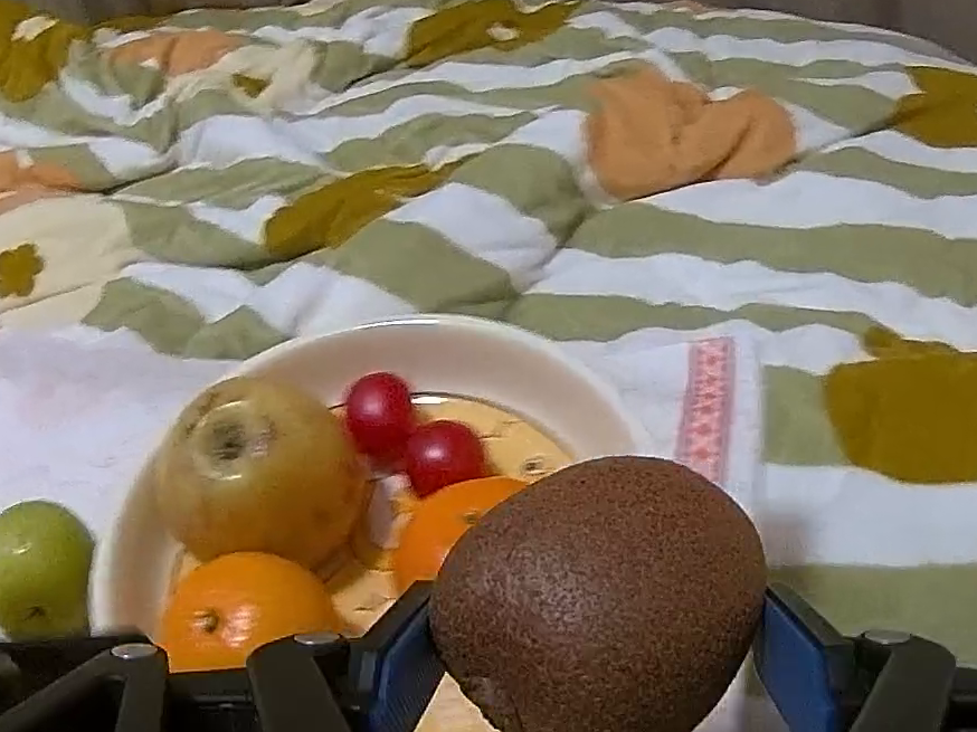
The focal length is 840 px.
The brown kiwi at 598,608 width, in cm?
5.2 cm
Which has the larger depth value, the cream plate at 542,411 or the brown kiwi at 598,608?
The cream plate
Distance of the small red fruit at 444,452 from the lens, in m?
0.288 m
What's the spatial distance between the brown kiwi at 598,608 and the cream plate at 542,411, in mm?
204 mm
